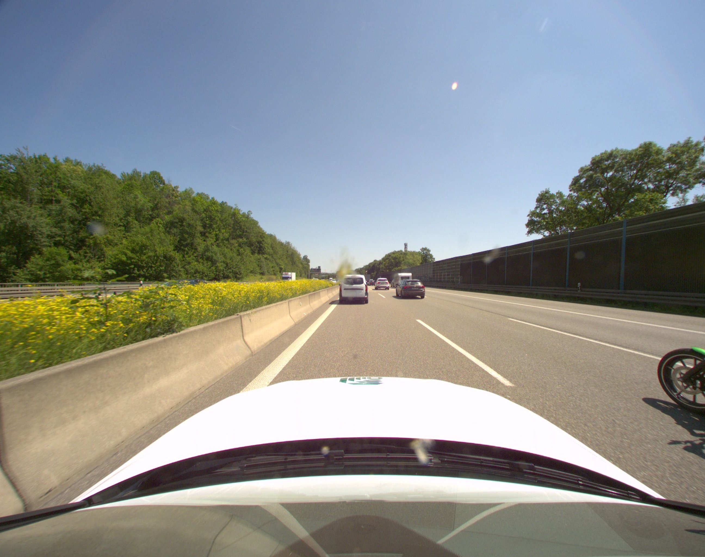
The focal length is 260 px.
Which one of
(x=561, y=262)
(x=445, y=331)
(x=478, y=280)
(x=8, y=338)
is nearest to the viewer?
(x=8, y=338)

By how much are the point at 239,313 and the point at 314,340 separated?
76.7 inches

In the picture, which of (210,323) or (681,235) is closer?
(210,323)

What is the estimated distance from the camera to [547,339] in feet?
21.1

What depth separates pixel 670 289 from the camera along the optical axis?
1310 centimetres

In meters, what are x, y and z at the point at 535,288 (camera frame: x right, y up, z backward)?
(15.46, -1.04, -22.92)

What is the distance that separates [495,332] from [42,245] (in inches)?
1930

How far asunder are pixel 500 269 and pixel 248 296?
93.9 feet

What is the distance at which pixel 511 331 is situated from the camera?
7417 millimetres

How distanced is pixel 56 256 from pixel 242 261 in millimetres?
34627

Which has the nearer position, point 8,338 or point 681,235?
point 8,338

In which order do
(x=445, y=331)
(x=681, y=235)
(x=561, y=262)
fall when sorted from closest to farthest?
(x=445, y=331)
(x=681, y=235)
(x=561, y=262)

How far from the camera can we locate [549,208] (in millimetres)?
44905

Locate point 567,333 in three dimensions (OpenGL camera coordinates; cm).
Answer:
(572, -151, -719)

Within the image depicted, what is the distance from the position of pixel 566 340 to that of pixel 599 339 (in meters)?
0.83

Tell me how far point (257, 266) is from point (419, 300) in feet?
209

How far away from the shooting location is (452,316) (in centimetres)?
1060

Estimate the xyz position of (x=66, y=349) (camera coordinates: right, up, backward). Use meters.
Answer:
(-2.77, -0.69, -2.51)

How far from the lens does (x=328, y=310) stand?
42.2 feet

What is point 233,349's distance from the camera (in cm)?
473

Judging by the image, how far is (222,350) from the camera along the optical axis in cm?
441

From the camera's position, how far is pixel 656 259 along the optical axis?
45.1 feet
